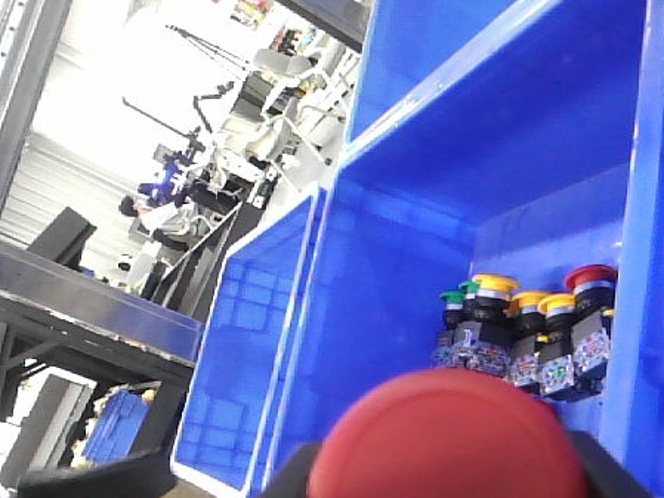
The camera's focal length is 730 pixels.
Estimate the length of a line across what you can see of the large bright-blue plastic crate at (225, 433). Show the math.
Physical span ≈ 31.4 cm
Edges: (211, 491), (279, 219)
Span in the image = √((279 - 211)² + (491 - 219)²) = 280 px
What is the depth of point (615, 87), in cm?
46.0
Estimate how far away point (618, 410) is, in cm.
26.8
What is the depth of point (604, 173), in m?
0.58
